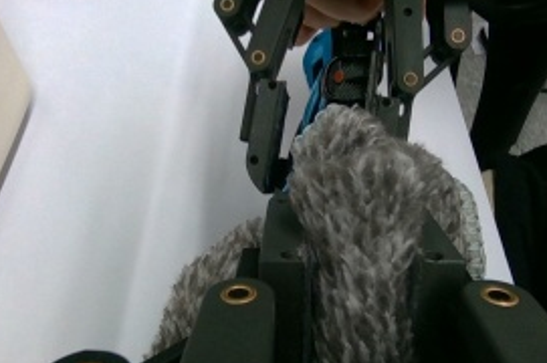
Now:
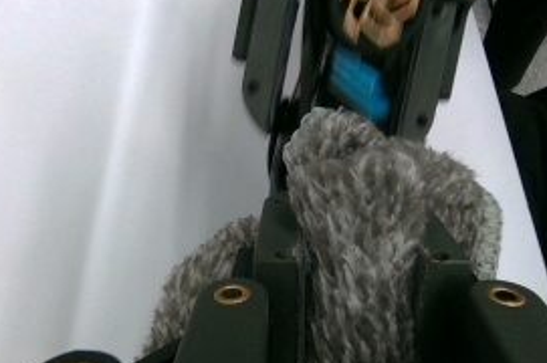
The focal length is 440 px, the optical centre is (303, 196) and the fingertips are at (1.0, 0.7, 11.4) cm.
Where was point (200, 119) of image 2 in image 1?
[218, 184]
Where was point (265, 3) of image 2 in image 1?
[261, 100]
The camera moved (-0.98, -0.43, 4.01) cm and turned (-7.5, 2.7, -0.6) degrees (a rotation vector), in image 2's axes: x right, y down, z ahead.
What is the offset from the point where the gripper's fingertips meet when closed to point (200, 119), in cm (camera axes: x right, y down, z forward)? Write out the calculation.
Match in image 1: (218, 184)
Lens distortion: small
Corrected for the turn = (218, 184) rotated by (7.5, -2.7, 0.6) degrees = (195, 124)
Parallax in x = 195 - 200 = -5 px, too small to triangulate
Depth ≈ 22.4 cm
Right of the camera = (x - centre x) * depth / focal length = (200 - 303) * 22.4 / 440 = -5.2 cm
Down from the camera = (y - centre y) * depth / focal length = (119 - 196) * 22.4 / 440 = -3.9 cm
From the fingertips = (right, down, depth) - fingertips = (-5.2, -3.9, 22.4) - (1.0, 0.7, 11.4) = (-6.2, -4.6, 11.0) cm
Would the fingertips close on that exact spot? no
